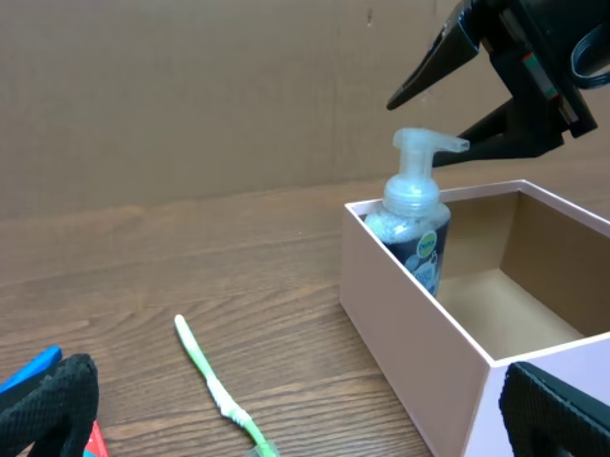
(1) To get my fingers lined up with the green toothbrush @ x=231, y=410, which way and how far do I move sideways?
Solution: Roughly 1.9in to the left.
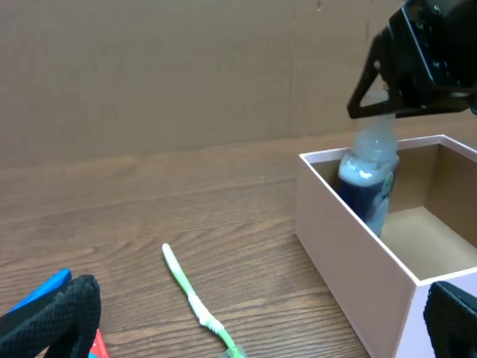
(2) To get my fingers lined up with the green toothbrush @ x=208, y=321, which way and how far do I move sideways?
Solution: Roughly 1.9in to the left.
